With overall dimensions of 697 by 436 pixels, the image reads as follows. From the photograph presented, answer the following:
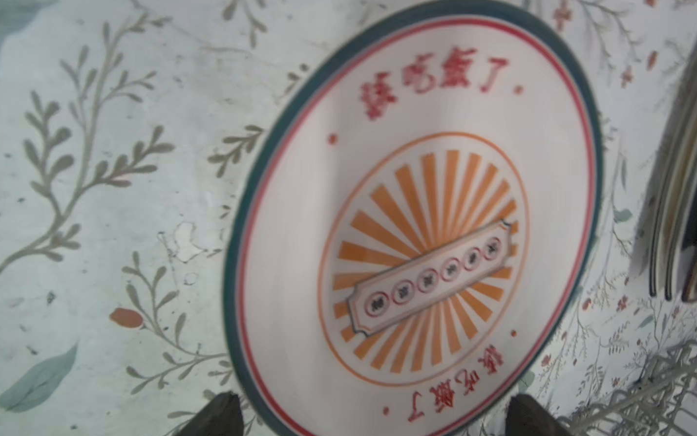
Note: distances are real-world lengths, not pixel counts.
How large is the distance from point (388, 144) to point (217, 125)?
0.064 meters

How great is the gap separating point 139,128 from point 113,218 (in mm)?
31

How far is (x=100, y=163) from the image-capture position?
116 millimetres

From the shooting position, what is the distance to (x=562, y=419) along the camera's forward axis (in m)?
0.302

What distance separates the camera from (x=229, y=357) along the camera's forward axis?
14.6cm

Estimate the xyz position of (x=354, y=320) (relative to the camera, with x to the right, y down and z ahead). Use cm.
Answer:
(0.3, 4.4, 14.9)

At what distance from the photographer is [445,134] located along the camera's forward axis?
0.139 metres

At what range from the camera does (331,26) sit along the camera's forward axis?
0.426 ft

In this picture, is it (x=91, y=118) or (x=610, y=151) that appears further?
(x=610, y=151)

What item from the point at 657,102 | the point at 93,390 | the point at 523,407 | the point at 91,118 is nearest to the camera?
the point at 523,407

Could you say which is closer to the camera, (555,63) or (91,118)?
(91,118)

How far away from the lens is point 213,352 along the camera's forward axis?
149mm

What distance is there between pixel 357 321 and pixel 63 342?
11.0cm

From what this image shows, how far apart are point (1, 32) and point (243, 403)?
15.2 cm

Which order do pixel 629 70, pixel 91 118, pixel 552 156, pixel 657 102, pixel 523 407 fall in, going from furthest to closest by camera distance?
pixel 657 102 > pixel 629 70 > pixel 552 156 > pixel 91 118 > pixel 523 407

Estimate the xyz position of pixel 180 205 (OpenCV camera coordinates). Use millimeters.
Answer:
(-62, -4, 128)

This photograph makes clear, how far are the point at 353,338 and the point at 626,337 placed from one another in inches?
12.82

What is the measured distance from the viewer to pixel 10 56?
10.2cm

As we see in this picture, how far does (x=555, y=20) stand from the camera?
0.554ft

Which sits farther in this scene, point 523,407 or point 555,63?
point 555,63

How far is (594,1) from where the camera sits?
0.174 metres

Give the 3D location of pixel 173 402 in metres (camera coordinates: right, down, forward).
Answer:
(-0.076, 0.075, 0.149)

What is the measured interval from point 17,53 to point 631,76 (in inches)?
11.82
